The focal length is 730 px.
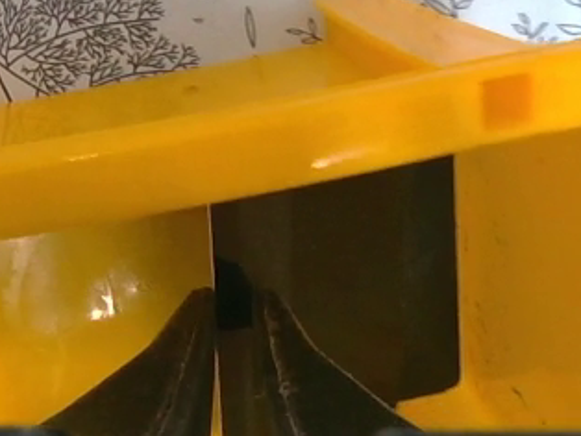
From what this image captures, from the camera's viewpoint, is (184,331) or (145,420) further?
(184,331)

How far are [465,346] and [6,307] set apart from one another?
115mm

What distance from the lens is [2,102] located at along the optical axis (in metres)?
0.153

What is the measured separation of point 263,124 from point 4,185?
0.031 metres

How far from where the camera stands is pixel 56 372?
17.9 centimetres

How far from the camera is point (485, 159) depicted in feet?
0.512

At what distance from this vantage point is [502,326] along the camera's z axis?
0.168 m

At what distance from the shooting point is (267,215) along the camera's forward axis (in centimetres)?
15.5

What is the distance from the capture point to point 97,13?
15.0 cm

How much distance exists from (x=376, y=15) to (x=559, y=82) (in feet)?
0.187

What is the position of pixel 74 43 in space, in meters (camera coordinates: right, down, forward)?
(-0.046, -0.037, 0.151)

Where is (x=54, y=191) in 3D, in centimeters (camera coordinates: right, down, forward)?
(-2.7, -0.3, 8.3)

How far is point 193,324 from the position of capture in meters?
0.120

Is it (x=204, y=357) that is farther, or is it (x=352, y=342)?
(x=352, y=342)

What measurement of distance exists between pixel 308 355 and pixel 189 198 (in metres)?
0.033

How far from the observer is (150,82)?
0.503 feet

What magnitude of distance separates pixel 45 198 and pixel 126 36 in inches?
3.12

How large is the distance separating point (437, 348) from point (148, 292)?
0.239ft

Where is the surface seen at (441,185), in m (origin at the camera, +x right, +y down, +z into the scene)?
(0.034, -0.007, 0.167)

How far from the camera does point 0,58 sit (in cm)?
14.9

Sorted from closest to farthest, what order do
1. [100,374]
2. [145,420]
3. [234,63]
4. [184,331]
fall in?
[145,420]
[184,331]
[234,63]
[100,374]

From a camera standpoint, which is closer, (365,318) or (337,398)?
(337,398)

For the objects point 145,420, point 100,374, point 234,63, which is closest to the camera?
point 145,420
